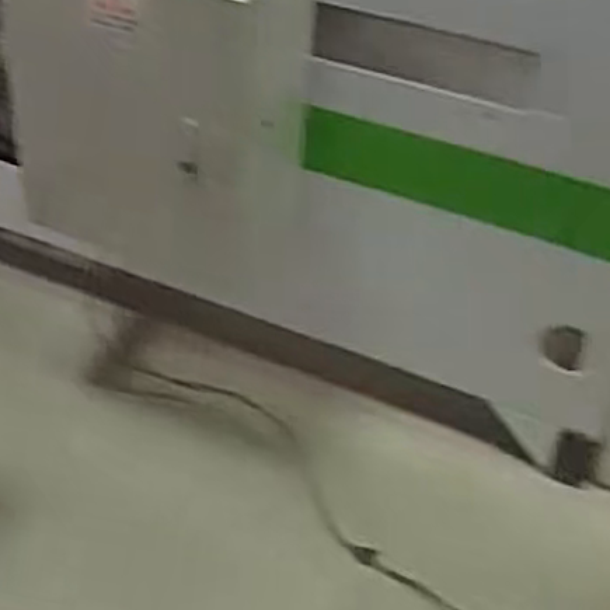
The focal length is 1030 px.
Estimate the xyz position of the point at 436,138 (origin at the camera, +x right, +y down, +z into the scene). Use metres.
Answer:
(0.161, -0.204, 1.260)

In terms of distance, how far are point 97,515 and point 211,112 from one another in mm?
592

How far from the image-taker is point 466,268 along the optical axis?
1351 millimetres

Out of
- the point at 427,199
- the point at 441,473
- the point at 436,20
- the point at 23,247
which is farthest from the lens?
the point at 23,247

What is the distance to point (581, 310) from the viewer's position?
4.344 feet

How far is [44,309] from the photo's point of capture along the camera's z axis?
1.774m

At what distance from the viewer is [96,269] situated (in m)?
1.701

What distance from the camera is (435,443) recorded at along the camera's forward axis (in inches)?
60.87

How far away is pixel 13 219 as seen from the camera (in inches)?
65.85

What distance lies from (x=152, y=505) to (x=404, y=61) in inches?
26.46

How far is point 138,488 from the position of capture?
1.426 metres

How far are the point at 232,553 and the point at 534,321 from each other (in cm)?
48.9

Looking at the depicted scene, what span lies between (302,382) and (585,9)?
740mm

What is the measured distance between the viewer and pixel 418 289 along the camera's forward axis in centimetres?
139.5

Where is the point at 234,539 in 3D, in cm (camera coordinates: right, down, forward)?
(-9.3, 30.1, 139.2)

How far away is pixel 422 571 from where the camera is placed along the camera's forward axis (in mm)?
1382

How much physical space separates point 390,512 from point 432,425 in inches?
7.56

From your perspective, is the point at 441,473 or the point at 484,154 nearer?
the point at 484,154

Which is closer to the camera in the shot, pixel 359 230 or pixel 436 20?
pixel 436 20

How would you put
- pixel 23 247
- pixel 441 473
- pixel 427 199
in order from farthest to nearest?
pixel 23 247 → pixel 441 473 → pixel 427 199

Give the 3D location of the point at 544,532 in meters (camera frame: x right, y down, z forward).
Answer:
(0.311, 0.292, 1.430)

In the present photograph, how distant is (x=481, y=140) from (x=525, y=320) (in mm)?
254

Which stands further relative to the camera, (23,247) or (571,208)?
(23,247)
